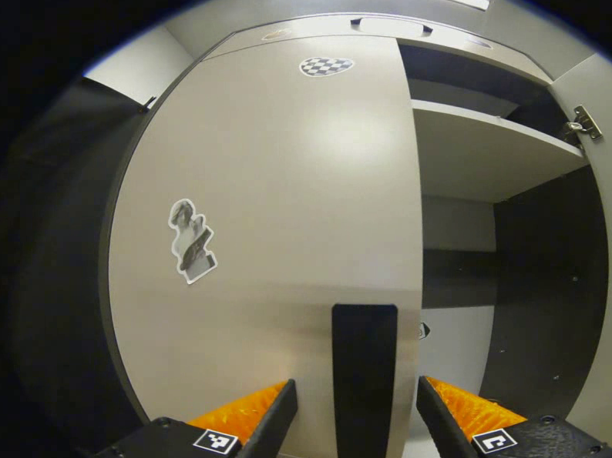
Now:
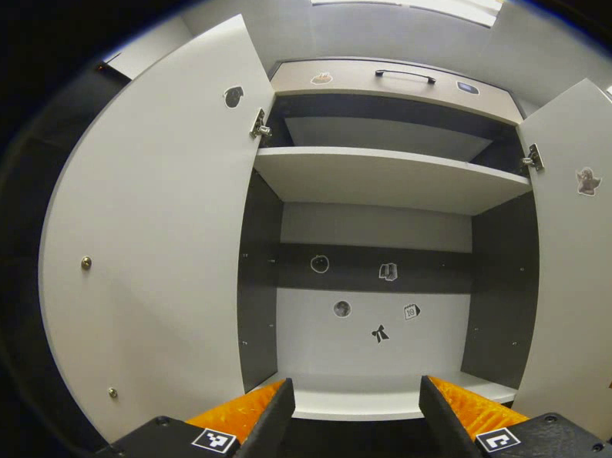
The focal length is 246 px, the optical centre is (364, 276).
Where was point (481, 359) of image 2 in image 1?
[507, 392]
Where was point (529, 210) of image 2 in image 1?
[586, 191]
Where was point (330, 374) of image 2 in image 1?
hidden
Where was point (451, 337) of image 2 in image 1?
[468, 360]
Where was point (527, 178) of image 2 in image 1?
[580, 149]
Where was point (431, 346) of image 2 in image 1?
[443, 372]
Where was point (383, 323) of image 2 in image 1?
hidden
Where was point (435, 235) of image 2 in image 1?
[448, 230]
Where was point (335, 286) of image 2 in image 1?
hidden
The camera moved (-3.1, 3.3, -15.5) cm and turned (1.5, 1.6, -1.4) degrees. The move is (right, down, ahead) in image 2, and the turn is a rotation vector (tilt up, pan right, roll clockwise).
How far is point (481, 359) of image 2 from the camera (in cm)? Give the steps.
In image 1: (507, 392)
Lens distortion: too large to triangulate
Estimated depth ≈ 53.4 cm
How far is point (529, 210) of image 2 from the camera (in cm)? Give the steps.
In image 1: (586, 191)
Lens distortion: too large to triangulate
Estimated depth ≈ 36.7 cm
